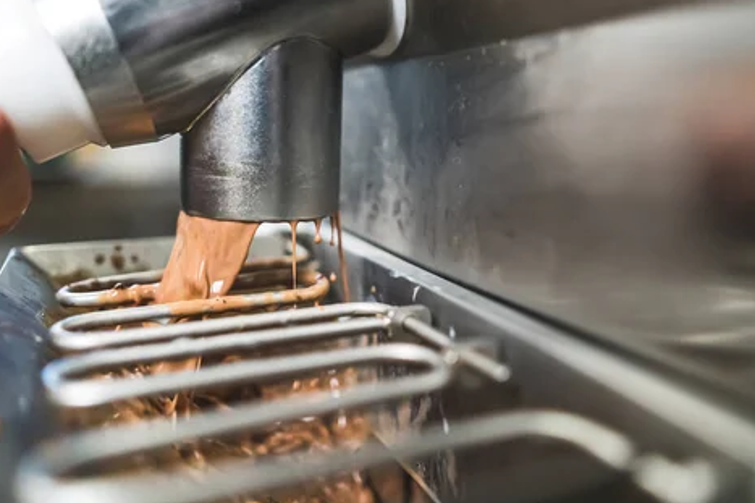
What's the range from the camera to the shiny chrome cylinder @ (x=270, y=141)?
Around 0.410 meters

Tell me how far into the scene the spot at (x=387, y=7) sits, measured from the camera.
Around 0.421 meters

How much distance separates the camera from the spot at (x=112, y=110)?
Around 0.395 meters

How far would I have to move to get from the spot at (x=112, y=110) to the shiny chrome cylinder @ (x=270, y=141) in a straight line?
Around 0.057 meters

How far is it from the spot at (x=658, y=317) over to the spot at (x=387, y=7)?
Around 0.151 meters

